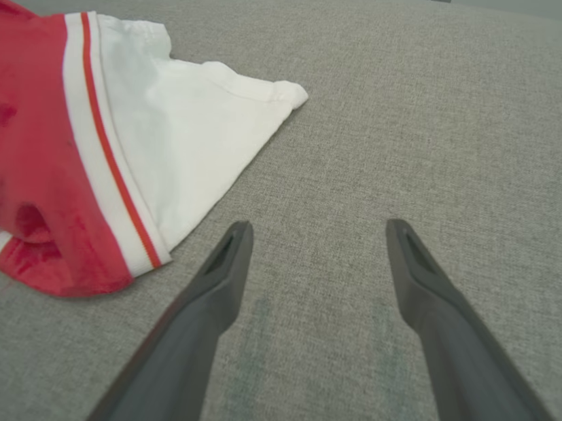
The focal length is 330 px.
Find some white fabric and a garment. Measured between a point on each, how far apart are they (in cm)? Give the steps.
White fabric: pixel (199, 114), depth ≈ 19.4 cm
Garment: pixel (45, 121), depth ≈ 13.8 cm
Gap in the image plane ≈ 5.1 cm
Depth gap = 19.4 - 13.8 = 5.6 cm
Straight-line distance = √(gap in the image plane² + depth gap²) = √(5.1² + 5.6²) = 7.6 cm
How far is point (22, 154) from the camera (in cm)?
13.0
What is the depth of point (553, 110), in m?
0.202
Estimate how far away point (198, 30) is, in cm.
26.6
